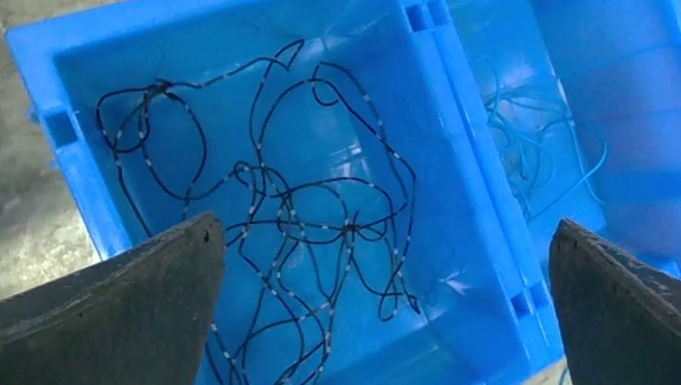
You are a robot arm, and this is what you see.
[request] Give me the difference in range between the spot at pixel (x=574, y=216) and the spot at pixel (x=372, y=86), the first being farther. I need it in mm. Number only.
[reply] 96
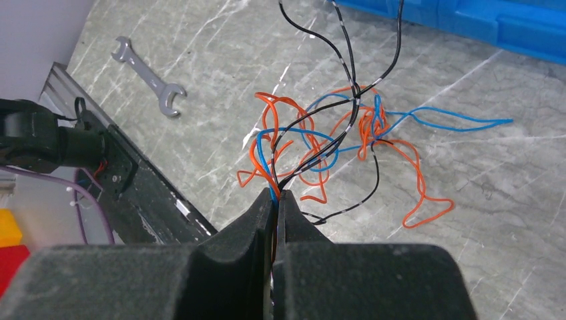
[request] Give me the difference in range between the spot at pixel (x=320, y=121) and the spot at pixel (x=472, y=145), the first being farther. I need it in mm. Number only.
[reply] 69
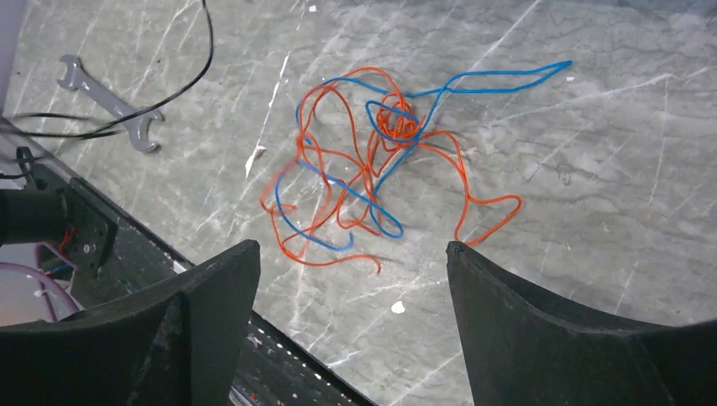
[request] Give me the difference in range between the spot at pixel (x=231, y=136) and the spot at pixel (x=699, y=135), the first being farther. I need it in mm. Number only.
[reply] 149
